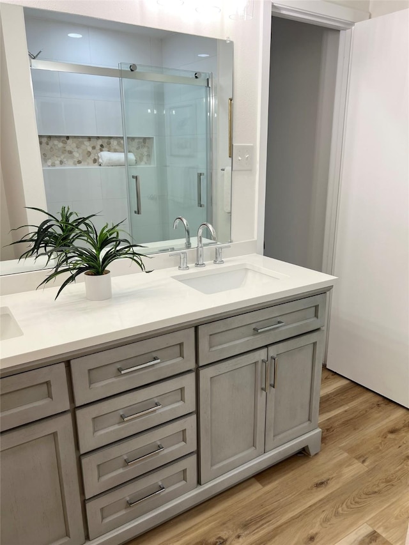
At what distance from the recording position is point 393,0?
229cm

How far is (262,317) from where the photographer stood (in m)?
1.70

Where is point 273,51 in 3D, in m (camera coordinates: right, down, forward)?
(0.48, -1.53, 2.96)

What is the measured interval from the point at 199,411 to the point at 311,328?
2.04ft

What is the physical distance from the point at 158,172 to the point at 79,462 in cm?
124

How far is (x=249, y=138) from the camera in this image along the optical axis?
2166 millimetres

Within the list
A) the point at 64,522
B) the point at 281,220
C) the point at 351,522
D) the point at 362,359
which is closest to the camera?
the point at 64,522

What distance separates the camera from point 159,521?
1.61m

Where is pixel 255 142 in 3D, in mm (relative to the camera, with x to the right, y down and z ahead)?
(260, -667, 2188)

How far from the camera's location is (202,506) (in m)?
1.77

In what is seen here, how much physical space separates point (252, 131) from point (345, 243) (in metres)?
0.89

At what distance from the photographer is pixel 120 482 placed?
148 centimetres

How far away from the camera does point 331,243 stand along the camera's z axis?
2674mm

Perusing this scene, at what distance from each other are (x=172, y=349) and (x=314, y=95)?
6.53 feet

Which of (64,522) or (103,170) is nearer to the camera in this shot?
(64,522)

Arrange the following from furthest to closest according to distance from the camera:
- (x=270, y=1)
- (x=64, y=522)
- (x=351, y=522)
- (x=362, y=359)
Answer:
(x=362, y=359)
(x=270, y=1)
(x=351, y=522)
(x=64, y=522)

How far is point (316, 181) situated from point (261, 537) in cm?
203

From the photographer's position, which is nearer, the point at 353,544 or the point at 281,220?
the point at 353,544

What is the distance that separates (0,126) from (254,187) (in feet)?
4.00

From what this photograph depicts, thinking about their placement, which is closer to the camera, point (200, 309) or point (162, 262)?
point (200, 309)

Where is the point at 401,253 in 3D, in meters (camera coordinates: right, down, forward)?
(1.04, -0.10, 2.25)

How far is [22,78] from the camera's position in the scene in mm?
1563

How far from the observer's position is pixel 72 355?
50.3 inches
